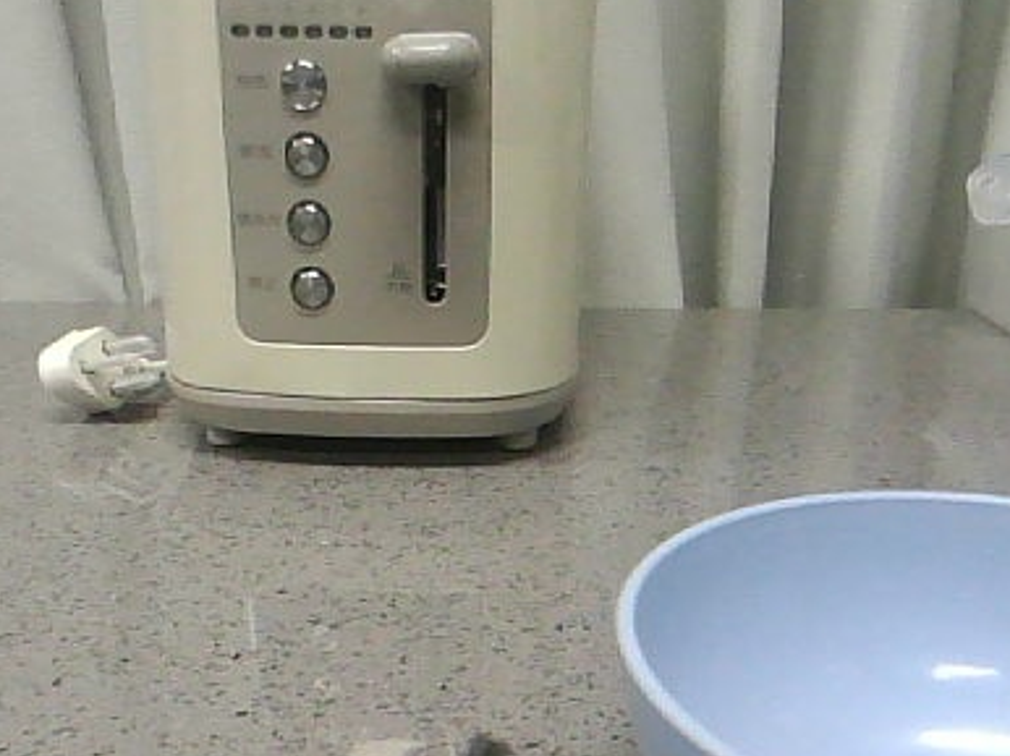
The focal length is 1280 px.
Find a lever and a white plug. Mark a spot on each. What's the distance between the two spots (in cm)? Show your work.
Lever: pixel (435, 58), depth ~ 37.2 cm
White plug: pixel (98, 370), depth ~ 48.9 cm
Gap in the image plane ~ 14.9 cm
Depth gap = 48.9 - 37.2 = 11.7 cm
Straight-line distance = sqrt(gap in the image plane**2 + depth gap**2) = sqrt(14.9**2 + 11.7**2) = 18.9 cm
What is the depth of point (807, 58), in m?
0.657
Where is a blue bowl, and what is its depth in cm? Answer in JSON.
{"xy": [974, 754], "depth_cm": 27.2}
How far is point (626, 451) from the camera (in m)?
0.471
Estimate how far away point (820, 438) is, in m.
0.489
